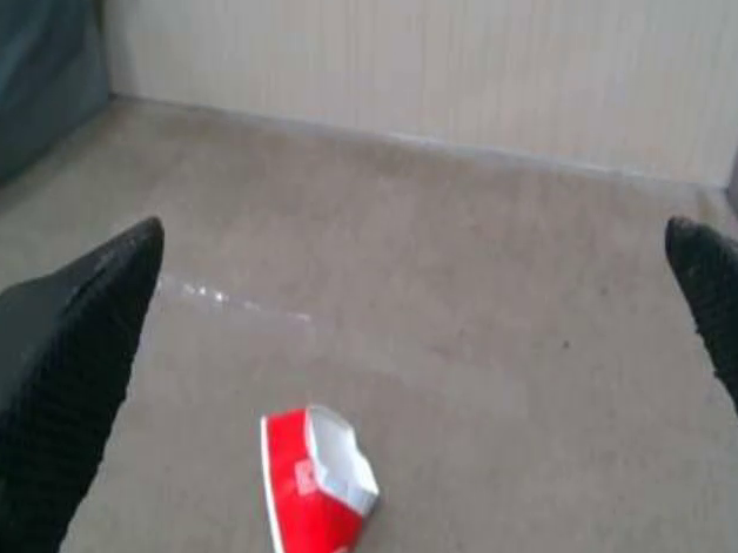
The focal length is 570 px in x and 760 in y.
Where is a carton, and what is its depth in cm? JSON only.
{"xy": [315, 494], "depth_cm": 53.7}
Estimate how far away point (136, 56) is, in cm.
122.5
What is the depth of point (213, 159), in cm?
105.3
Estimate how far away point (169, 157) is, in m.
1.060
